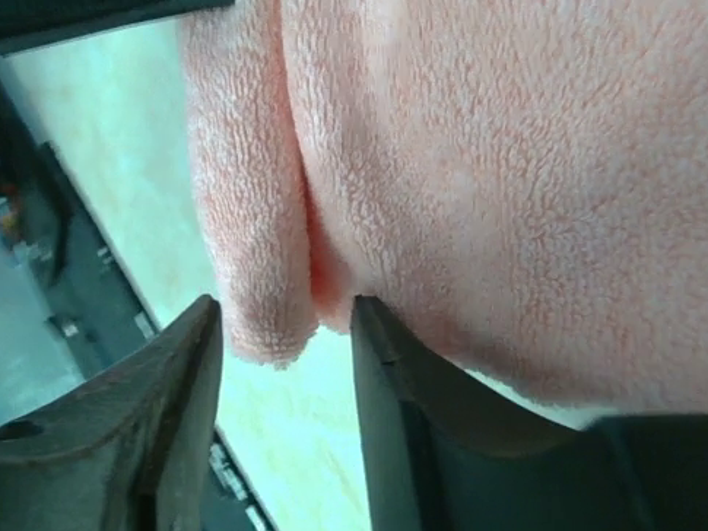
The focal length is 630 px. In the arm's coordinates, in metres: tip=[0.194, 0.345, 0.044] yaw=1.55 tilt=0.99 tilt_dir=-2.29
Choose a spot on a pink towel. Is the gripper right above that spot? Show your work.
Pink towel: at (558, 76)
Where the gripper would land: (305, 301)
Error right in the image: about 0.054 m
Error up in the image: about 0.056 m
Image right, in the arm's axes = (cos(yaw), sin(yaw)) = (cos(1.55), sin(1.55)) = (0.021, 1.000)
Image up, in the arm's axes = (-sin(yaw), cos(yaw)) = (-1.000, 0.021)
Move = error right * image right + error up * image up = 0.054 * (0.021, 1.000) + 0.056 * (-1.000, 0.021) = (-0.055, 0.055) m
Goal = tip + move = (0.194, 0.345) + (-0.055, 0.055) = (0.139, 0.400) m
Length of the move = sqrt((-0.055)^2 + 0.055^2) = 0.078 m
Lined up (within 0.02 m)? 0.078 >= 0.02, so no
